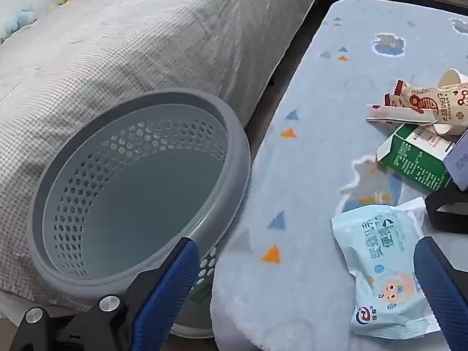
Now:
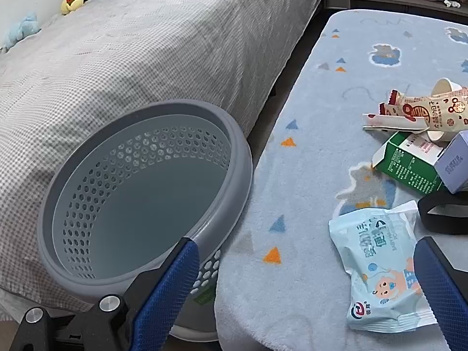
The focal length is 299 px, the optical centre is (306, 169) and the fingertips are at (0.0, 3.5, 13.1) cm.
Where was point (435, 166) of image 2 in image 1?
[444, 161]
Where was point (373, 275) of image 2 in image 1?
[380, 277]
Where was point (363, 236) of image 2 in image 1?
[369, 235]
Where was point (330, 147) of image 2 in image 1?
[332, 139]
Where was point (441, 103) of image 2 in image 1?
[450, 95]
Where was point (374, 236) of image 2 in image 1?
[381, 236]
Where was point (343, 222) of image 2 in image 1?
[347, 220]
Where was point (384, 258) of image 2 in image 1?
[392, 259]
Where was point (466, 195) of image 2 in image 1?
out of view
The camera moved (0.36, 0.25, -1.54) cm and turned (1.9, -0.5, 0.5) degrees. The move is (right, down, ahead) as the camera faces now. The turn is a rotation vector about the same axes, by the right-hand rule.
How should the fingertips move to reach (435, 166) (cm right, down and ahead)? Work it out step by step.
Match in image 1: (444, 161)
Lens distortion: too large to triangulate
Depth by eye ≈ 23.7 cm
Right of the camera ≈ 11.0 cm
Down from the camera ≈ -0.2 cm
From the fingertips = (right, down, depth) - fingertips = (11.0, -0.2, 23.7) - (0.0, 3.5, 13.1) = (11.0, -3.7, 10.6) cm
If I closed now, would that point be between the fingertips? no
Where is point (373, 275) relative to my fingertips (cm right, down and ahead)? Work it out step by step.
Match in image 1: (380, 277)
Lens distortion: small
Without the rotation = (380, 277) rotated by (-1.9, 0.5, -0.5) degrees = (385, 288)
Shift in y = 288 - 275 = 13 px
Pixels from centre = 288 - 169 = 119 px
Depth = (focal length · move down - pixels from centre · move ahead) / shift = (299 · 0.25 - 119 · (-1.54)) / 13 = (74.75 - (-183.26)) / 13 = 258.01 / 13 = 19.8 cm
Right of the camera ≈ 4.8 cm
Down from the camera ≈ 7.5 cm
From the fingertips = (right, down, depth) - fingertips = (4.8, 7.5, 19.8) - (0.0, 3.5, 13.1) = (4.8, 4.0, 6.7) cm
If I closed now, would that point be between the fingertips? no
